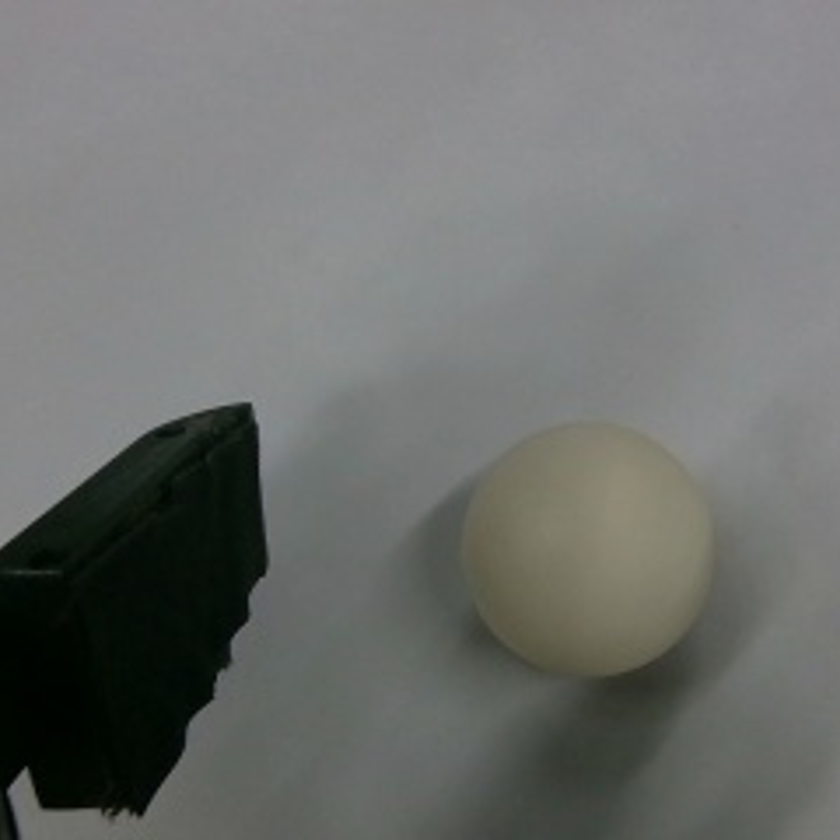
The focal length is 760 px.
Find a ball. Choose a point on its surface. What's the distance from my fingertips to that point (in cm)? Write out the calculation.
Where the fingertips would meet: pixel (572, 471), depth ≈ 11.4 cm
Ball: pixel (586, 533), depth ≈ 10.8 cm
Forward = object depth − fingertip depth = 10.8 − 11.4 = -0.6 cm
Right of the fingertips ≈ 0.1 cm
Down from the fingertips ≈ 0.9 cm
Distance = √(forward² + right² + down²) = √((-0.6)² + 0.1² + 0.9²) = 1.1 cm
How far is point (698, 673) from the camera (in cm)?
13.4
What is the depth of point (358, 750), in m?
0.132
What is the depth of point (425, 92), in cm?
19.2
